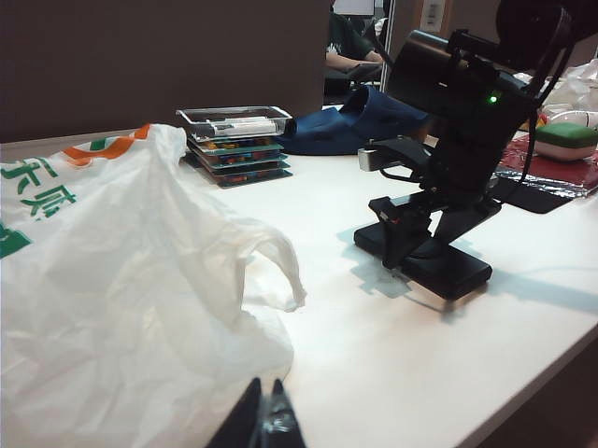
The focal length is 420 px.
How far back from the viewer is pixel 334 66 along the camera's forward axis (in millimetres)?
1667

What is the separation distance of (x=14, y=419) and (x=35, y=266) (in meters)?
0.068

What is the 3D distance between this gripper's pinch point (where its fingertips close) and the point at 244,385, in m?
0.204

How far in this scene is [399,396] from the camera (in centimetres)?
30.0

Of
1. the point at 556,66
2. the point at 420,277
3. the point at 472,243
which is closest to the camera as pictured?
the point at 556,66

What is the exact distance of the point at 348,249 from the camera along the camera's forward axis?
1.592 ft

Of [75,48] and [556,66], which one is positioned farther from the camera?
[75,48]

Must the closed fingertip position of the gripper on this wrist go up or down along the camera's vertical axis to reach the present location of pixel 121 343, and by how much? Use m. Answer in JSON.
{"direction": "down", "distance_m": 0.029}

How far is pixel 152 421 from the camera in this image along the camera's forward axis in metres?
0.230

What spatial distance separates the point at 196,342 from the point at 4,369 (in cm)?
11.2

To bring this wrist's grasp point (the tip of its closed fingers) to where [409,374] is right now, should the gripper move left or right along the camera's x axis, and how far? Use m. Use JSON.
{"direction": "right", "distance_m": 0.086}

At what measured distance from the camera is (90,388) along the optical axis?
7.92 inches

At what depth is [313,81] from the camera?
0.928 m

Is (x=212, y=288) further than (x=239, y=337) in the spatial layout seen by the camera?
No

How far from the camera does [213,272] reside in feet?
0.776

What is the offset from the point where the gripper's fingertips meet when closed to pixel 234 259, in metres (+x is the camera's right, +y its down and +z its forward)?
(-0.031, -0.018, 0.142)

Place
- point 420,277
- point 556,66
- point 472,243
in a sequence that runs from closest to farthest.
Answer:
point 556,66
point 420,277
point 472,243

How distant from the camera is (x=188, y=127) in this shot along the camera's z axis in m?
0.681

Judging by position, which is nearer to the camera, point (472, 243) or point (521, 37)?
point (521, 37)

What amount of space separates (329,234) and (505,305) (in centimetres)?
20.7

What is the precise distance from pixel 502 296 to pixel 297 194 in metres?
0.317

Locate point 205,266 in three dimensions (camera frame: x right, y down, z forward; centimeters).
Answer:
(-5.7, 2.3, 23.6)

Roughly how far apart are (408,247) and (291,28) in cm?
61.2

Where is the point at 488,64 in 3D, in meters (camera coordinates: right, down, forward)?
(0.146, -0.130, 0.344)

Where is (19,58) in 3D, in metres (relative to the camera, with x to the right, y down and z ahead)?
(-0.410, -0.238, 0.603)

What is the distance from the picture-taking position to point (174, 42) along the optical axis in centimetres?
72.3

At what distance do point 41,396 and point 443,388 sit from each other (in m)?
0.251
